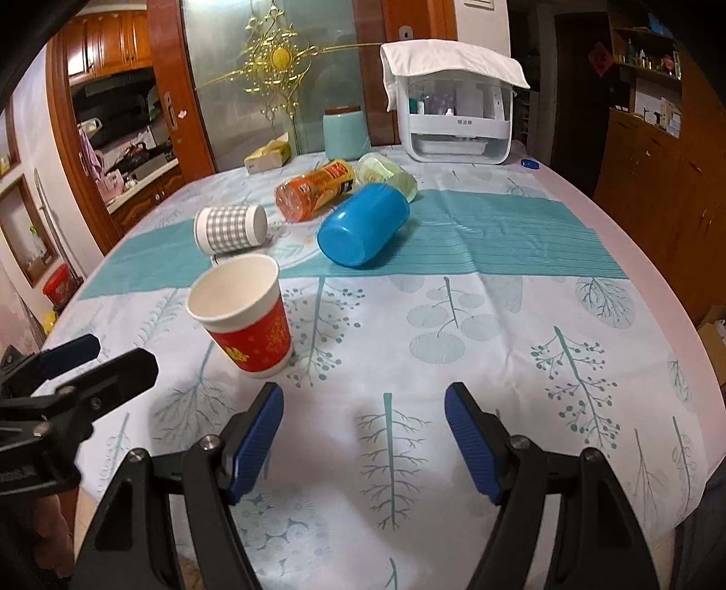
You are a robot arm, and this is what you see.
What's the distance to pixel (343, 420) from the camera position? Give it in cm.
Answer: About 18.0 cm from the camera.
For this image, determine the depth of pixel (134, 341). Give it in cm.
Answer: About 25.1 cm from the camera.
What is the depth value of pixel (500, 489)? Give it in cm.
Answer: Around 6.0 cm.
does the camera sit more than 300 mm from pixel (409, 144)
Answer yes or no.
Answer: Yes.
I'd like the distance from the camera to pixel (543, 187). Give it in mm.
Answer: Around 439 mm.
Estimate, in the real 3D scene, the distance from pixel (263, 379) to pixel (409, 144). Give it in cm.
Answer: Just about 55.0 cm.
